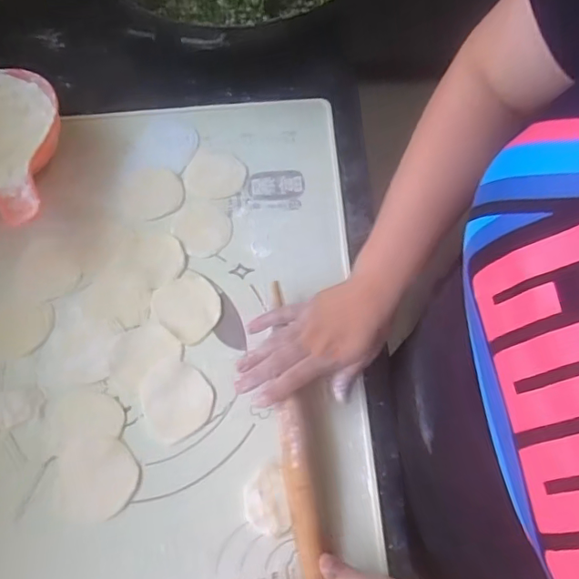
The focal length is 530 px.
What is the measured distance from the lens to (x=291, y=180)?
1.957 feet

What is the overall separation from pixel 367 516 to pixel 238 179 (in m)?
0.372

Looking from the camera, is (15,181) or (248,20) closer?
(15,181)

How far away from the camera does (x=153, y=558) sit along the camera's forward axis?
1.460 feet

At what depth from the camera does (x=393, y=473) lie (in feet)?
1.535

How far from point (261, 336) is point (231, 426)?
0.087 meters

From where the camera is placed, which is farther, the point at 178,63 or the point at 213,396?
the point at 178,63

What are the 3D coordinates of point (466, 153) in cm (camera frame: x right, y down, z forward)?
(13.1, -10.0, 39.1)

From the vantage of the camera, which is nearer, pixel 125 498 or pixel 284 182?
pixel 125 498

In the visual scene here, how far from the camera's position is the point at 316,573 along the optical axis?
41.2cm

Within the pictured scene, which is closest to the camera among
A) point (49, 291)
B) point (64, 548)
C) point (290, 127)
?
point (64, 548)

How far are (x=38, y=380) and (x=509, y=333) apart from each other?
441 millimetres

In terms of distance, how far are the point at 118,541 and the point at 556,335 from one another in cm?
39.6

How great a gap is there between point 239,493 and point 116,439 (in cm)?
12.4

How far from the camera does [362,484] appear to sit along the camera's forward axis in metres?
0.460

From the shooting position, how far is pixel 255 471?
468 millimetres

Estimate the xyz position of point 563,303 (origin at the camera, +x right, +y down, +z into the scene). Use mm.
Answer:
(110, 6, 213)

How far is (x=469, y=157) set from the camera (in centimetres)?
39.2

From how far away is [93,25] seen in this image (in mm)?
710

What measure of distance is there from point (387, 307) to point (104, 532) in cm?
30.8

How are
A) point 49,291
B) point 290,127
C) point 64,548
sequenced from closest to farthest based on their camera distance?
point 64,548 → point 49,291 → point 290,127

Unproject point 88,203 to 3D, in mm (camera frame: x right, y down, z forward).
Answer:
(-224, -96, 591)

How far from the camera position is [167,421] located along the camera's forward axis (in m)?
0.490
